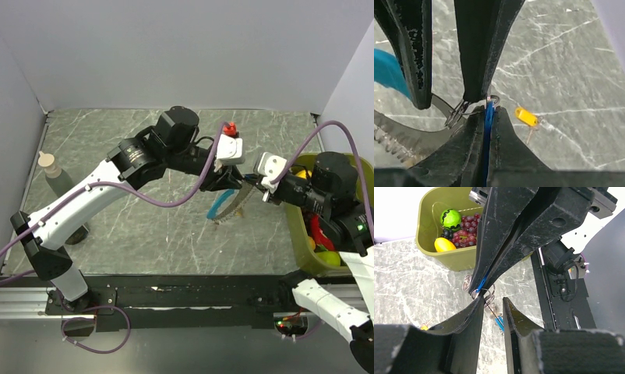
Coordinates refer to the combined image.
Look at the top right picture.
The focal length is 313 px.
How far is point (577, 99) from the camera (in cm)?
66.2
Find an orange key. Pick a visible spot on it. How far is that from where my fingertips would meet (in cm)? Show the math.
Where the fingertips would meet: at (489, 114), depth ≈ 14.9 cm
Orange key: at (526, 117), depth ≈ 58.3 cm
Ahead = object depth - fingertip depth = 58.3 - 14.9 = 43.4 cm
Right of the fingertips ≈ 5.3 cm
Down from the fingertips ≈ 5.9 cm
Total distance = sqrt(ahead^2 + right^2 + down^2) = sqrt(43.4^2 + 5.3^2 + 5.9^2) = 44.1 cm
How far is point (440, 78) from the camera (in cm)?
53.3
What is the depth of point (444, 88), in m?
0.531
